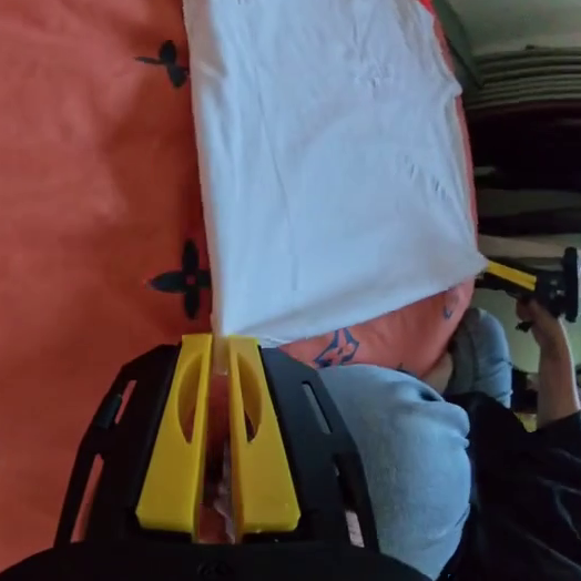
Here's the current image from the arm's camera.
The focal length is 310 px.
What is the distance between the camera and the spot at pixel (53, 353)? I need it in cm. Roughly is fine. About 15cm from the camera.
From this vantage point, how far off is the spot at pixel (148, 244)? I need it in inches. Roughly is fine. It's about 8in away.
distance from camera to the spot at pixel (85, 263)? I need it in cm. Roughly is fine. I'd say 17cm.
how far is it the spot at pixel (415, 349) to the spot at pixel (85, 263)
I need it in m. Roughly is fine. Around 0.49m.
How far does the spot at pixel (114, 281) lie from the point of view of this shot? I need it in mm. About 178mm from the camera.
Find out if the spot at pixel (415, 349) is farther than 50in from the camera No.
